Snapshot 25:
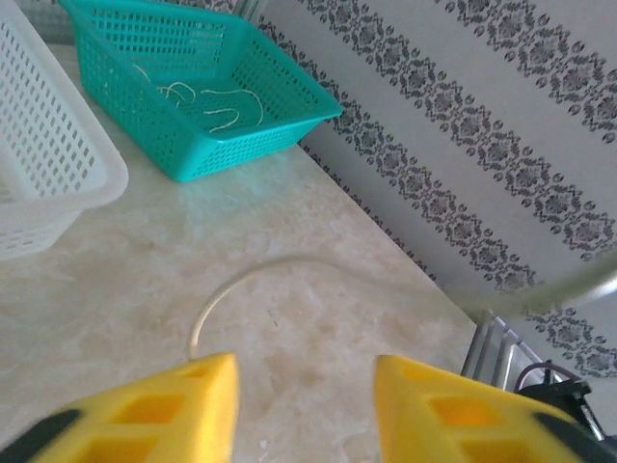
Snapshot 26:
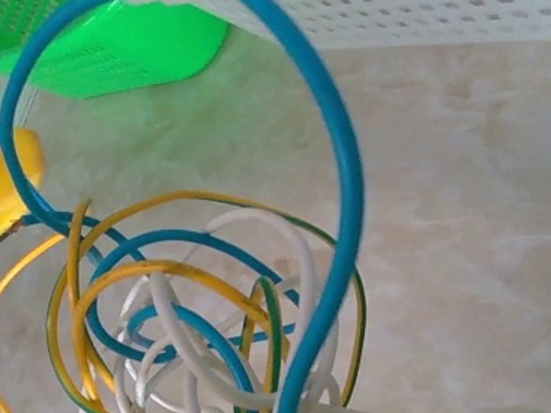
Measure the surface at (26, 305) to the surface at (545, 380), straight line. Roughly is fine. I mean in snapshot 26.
~14 in
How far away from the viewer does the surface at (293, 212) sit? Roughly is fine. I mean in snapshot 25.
It's about 22 in away.
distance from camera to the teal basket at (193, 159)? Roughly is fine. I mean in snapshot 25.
Somewhere near 17 in.
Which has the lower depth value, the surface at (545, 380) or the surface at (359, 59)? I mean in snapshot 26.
The surface at (545, 380) is nearer the lens.
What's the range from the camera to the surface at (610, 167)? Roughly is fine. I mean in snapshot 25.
Estimated at 21 in.
